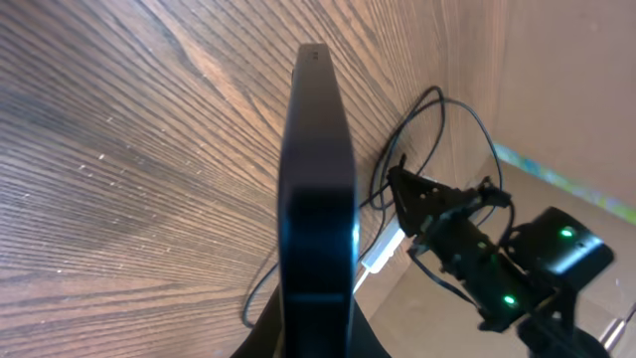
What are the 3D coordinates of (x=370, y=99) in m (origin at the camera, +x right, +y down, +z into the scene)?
(0.055, -0.085, 0.346)

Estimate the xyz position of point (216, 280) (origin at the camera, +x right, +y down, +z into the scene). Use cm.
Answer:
(-10.1, 10.0, 31.7)

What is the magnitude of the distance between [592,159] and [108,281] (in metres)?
0.883

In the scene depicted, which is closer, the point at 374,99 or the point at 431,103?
the point at 374,99

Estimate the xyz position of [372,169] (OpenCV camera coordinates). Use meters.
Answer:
(0.072, -0.014, 0.437)

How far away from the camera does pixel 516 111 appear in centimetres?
71.3

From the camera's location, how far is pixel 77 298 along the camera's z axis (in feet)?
0.712

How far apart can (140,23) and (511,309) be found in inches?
14.71

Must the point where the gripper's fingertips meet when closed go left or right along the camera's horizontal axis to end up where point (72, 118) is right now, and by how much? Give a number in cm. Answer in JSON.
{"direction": "left", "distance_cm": 12.5}

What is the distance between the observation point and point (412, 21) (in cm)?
32.9

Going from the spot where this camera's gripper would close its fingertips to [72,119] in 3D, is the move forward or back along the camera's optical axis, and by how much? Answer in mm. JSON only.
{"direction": "forward", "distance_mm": 67}

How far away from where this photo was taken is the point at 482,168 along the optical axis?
94.7 cm

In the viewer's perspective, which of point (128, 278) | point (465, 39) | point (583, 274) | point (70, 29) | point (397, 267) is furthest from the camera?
point (397, 267)

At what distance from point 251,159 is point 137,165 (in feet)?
0.293

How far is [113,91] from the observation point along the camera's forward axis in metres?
0.170

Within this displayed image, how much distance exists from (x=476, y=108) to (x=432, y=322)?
0.584m

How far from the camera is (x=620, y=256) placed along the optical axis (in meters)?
0.771

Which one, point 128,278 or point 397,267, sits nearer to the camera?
point 128,278

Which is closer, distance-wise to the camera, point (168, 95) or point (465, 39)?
point (168, 95)

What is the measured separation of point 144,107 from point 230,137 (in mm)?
65

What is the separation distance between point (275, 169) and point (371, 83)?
0.442ft

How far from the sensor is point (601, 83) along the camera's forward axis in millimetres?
510

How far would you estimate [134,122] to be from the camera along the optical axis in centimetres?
18.6

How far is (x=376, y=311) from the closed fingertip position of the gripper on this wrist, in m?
0.933

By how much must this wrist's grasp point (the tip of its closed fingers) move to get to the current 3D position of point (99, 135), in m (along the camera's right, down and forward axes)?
(-0.119, -0.058, 0.081)

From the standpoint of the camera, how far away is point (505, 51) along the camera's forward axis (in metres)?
0.575

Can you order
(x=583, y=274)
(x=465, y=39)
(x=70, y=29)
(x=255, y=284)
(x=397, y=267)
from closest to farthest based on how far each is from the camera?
1. (x=70, y=29)
2. (x=583, y=274)
3. (x=255, y=284)
4. (x=465, y=39)
5. (x=397, y=267)
